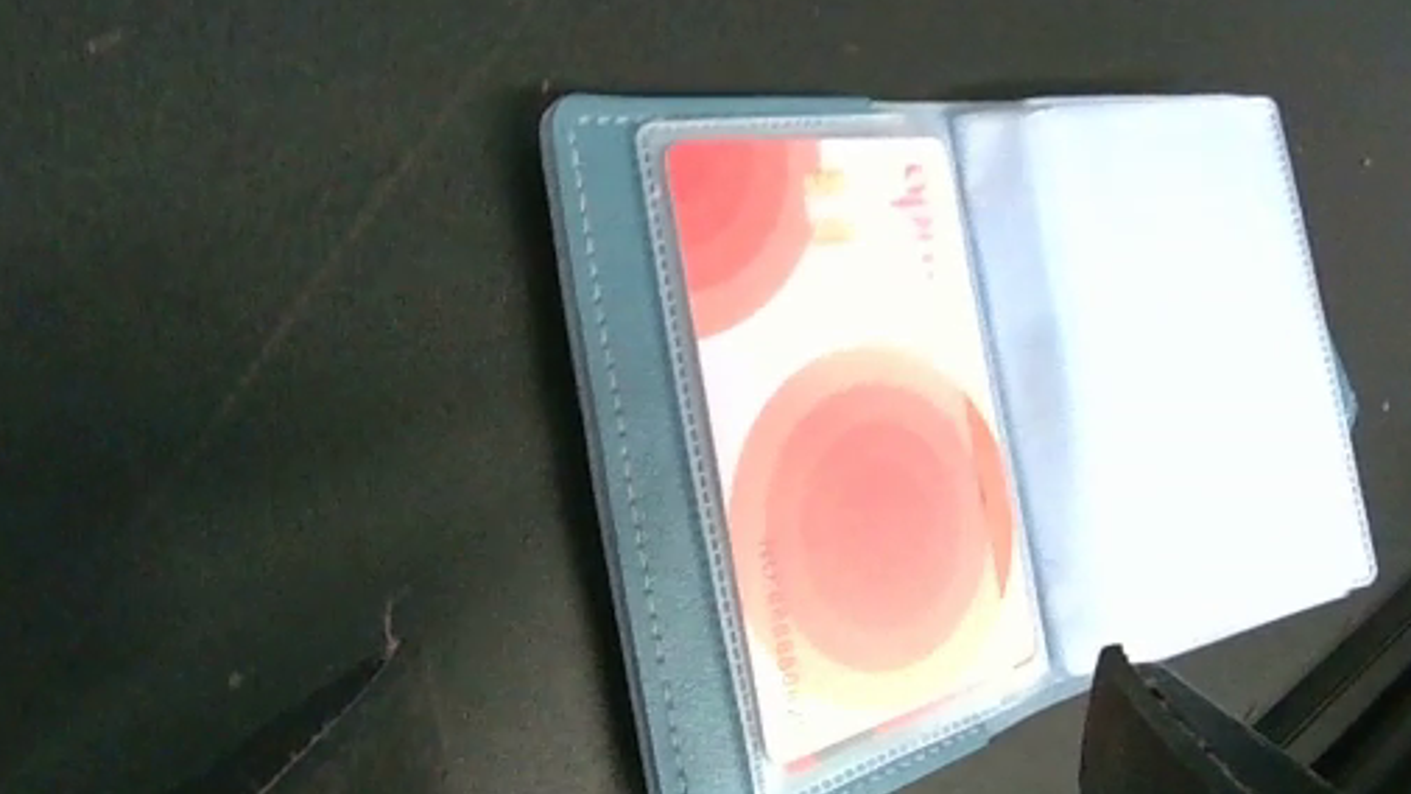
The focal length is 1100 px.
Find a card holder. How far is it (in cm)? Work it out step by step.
Pixel: (839, 401)
Endpoints: (762, 98), (1020, 717)
Span in pixels = √((1020 - 762)² + (717 - 98)²) = 671 px
Real span ≈ 10.3 cm
Depth = focal length × real span / span in pixels = 1100 × 10.3 / 671 = 16.9 cm
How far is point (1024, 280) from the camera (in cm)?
18.3
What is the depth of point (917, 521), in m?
0.164
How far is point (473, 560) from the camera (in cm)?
13.7
